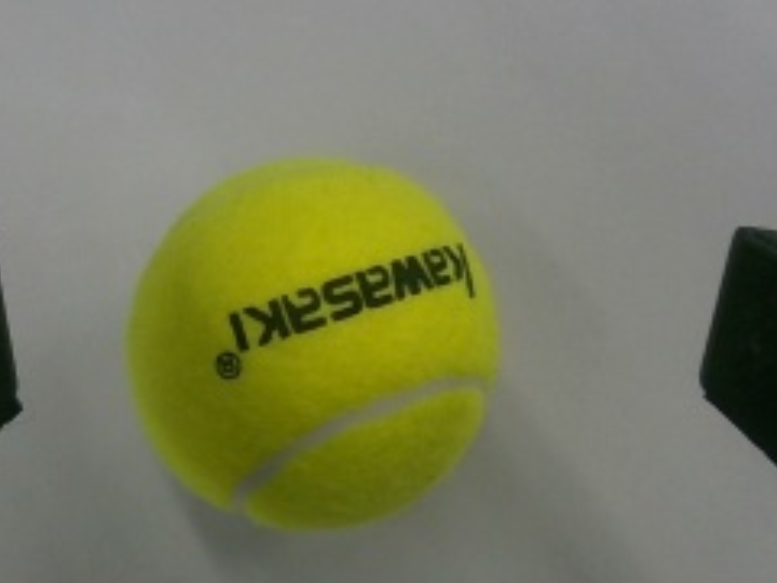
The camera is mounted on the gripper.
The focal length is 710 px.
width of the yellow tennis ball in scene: 6 cm
